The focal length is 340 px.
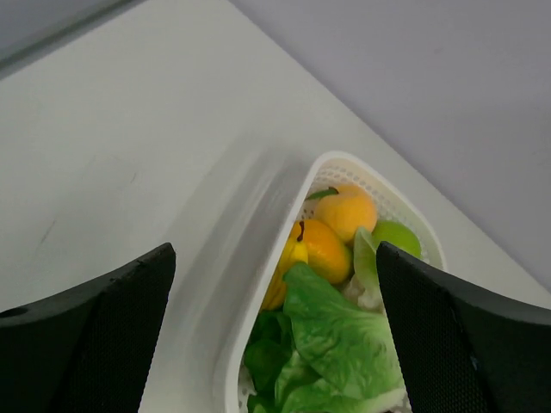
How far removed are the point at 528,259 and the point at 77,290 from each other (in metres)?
0.935

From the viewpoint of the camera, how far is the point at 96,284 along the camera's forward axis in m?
0.098

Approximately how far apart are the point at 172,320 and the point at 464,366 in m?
0.277

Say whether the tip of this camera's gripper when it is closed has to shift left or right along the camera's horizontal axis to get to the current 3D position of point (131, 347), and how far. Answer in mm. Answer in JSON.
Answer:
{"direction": "left", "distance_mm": 44}

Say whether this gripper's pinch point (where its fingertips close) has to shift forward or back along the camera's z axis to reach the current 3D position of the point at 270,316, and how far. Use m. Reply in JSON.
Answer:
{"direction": "forward", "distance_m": 0.143}

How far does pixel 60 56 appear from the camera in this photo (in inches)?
13.94

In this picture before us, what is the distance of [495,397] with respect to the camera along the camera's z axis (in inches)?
2.78

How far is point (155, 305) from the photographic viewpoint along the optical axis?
0.127 metres

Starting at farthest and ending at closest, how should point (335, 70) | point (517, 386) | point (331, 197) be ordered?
point (335, 70) > point (331, 197) > point (517, 386)

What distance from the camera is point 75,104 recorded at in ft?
1.118

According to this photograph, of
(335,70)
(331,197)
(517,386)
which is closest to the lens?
(517,386)

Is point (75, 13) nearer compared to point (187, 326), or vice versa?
point (187, 326)

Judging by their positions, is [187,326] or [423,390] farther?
[187,326]

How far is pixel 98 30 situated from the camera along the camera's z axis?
15.49 inches

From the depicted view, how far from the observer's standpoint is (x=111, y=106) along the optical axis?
36.3 centimetres

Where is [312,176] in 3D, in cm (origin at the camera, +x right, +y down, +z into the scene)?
(4.2, -2.8, 37.0)

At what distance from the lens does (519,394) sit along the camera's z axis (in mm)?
64

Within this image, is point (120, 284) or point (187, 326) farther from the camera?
point (187, 326)

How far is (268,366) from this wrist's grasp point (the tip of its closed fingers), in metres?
0.167

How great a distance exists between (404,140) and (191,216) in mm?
475

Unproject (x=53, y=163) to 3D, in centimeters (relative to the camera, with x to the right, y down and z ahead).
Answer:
(-20.0, -3.5, 30.6)

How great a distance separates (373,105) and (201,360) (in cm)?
52.6

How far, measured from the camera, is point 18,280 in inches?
10.15

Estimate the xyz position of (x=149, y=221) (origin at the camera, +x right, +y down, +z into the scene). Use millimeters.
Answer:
(-124, 19, 335)

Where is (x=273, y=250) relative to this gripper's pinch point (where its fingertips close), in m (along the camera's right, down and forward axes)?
(0.001, 0.025, 0.150)

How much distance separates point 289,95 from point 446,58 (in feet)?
0.835

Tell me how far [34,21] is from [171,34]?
157 millimetres
